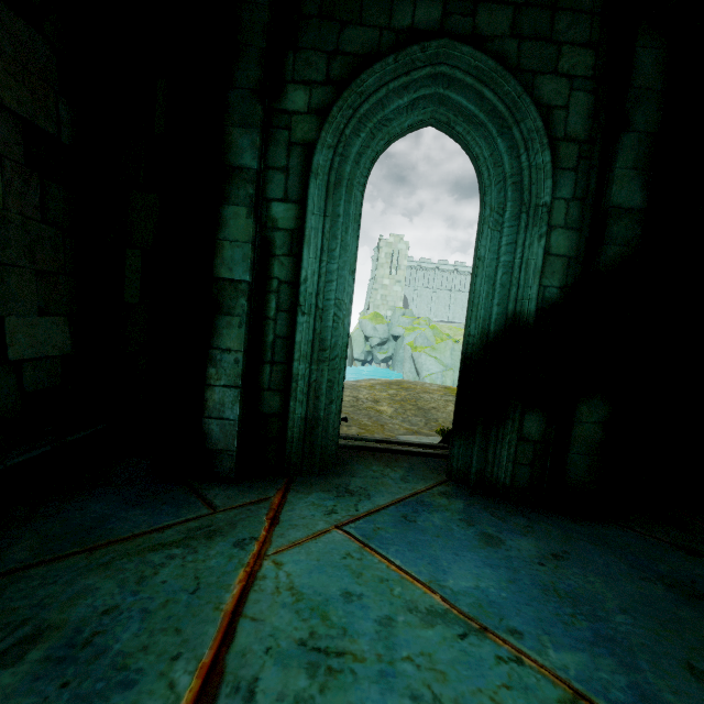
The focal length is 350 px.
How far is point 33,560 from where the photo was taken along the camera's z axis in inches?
86.4

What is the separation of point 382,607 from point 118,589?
155 cm

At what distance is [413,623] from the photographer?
2018 mm

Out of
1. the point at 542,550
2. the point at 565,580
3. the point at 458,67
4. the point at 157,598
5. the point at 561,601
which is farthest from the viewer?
the point at 458,67

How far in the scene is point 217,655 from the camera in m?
1.72

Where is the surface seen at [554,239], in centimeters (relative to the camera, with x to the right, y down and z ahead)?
(199, -110, 345)

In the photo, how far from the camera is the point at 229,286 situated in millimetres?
3391

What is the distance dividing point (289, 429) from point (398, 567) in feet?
5.40

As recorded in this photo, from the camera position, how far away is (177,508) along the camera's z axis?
2906mm

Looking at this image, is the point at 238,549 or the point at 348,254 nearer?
the point at 238,549

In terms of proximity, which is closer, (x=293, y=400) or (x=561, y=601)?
(x=561, y=601)

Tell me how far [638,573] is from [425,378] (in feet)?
113

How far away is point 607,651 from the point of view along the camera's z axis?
1.96 meters

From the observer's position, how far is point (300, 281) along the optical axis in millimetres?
3469

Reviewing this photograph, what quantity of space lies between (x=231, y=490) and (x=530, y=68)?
486 centimetres

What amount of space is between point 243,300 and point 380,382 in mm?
14260

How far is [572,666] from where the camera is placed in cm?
185

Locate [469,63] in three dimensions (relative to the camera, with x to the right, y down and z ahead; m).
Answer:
(1.11, -2.73, 3.32)

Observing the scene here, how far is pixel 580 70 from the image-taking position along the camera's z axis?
131 inches

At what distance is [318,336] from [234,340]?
82 cm

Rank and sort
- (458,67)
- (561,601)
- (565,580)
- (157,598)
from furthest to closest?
(458,67)
(565,580)
(561,601)
(157,598)

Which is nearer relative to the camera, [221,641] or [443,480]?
[221,641]

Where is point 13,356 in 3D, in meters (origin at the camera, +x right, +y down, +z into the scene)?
(-3.17, 0.05, 3.30)
